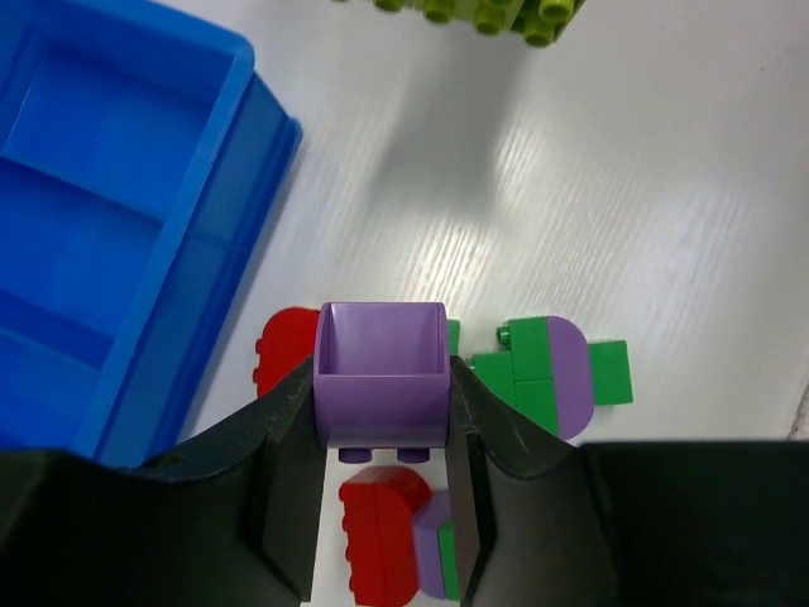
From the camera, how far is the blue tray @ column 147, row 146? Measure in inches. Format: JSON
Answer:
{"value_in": 12.2}
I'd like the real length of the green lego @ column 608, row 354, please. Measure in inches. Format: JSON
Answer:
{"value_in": 1.2}
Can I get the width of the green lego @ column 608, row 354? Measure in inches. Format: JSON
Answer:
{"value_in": 0.7}
